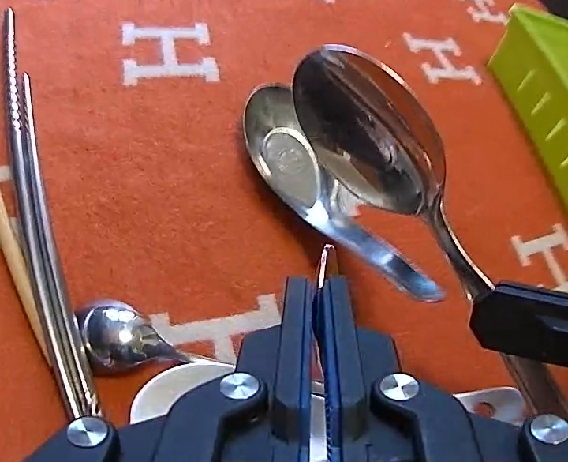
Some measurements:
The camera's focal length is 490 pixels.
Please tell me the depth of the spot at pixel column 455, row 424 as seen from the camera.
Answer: Roughly 7.1 cm from the viewpoint.
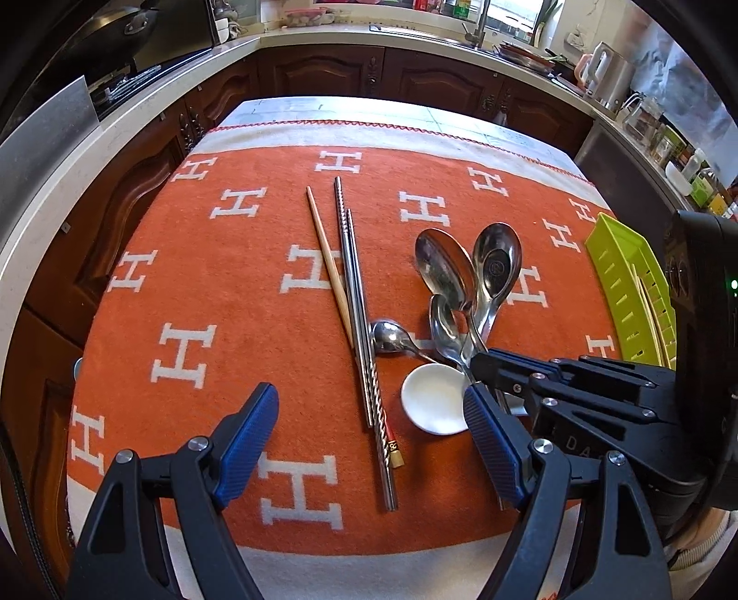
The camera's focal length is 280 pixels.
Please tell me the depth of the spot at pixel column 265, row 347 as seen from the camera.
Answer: Roughly 17.1 cm from the viewpoint.
